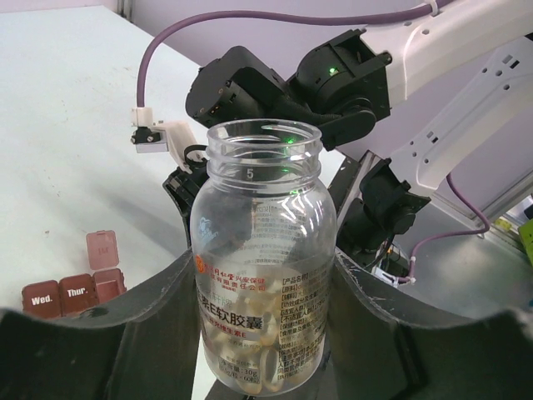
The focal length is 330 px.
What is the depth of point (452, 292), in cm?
56.0
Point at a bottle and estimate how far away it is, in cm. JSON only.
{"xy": [263, 218], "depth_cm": 9.6}
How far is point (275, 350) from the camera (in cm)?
10.9
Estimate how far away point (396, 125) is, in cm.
72.7
